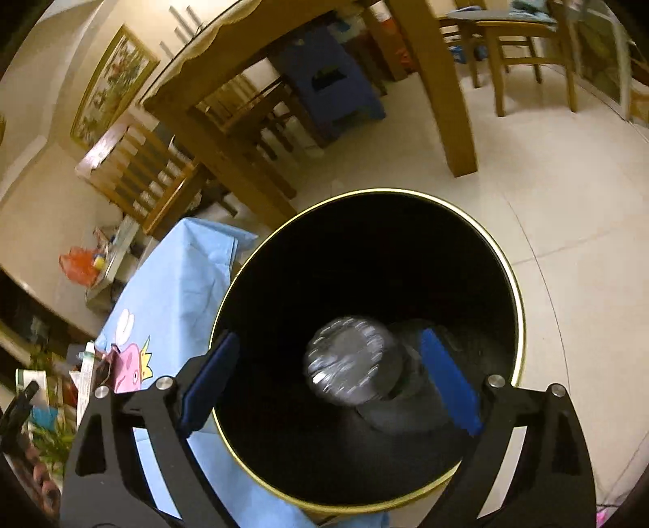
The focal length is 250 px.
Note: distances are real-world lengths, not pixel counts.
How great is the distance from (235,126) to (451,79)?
2.610 ft

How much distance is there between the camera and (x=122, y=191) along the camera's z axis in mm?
845

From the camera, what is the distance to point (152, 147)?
0.920 metres

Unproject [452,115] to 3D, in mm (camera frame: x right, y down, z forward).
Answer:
(324, -376, 509)

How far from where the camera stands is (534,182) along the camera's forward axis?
519mm

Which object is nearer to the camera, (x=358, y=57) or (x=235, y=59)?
(x=235, y=59)

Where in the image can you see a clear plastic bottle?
(349, 360)

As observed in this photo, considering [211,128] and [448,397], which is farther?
[211,128]

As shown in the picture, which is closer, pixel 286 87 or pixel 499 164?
pixel 499 164

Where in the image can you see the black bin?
(365, 260)

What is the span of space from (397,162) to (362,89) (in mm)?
457

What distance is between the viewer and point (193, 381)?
0.203 feet

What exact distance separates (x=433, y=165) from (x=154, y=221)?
39.20 inches

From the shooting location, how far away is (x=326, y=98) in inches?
39.96

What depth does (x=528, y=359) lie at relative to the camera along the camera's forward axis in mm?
363

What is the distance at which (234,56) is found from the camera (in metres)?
0.430

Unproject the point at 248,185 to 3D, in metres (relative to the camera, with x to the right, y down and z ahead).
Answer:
(-0.271, -0.261, 0.802)

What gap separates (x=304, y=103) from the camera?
3.398 ft

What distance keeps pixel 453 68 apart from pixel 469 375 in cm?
66.1
